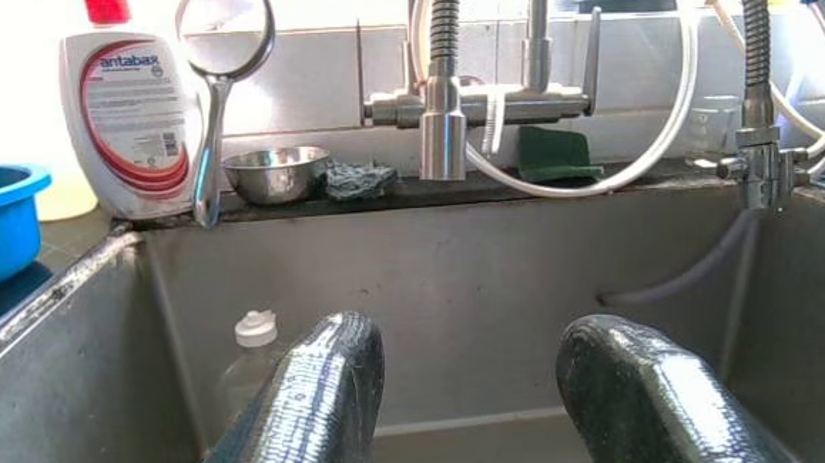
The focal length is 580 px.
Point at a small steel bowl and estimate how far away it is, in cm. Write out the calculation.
Location: (268, 177)
Endpoints: (230, 181), (325, 171)
Size in pixels = √((325 − 230)² + (181 − 171)²) = 96 px
Actual size ≈ 7.3 cm
Distance from the camera = focal length × actual size / size in pixels = 580 × 7.3 / 96 = 44.1 cm
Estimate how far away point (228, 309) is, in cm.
46.8
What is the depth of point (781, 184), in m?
0.368
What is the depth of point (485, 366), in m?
0.528
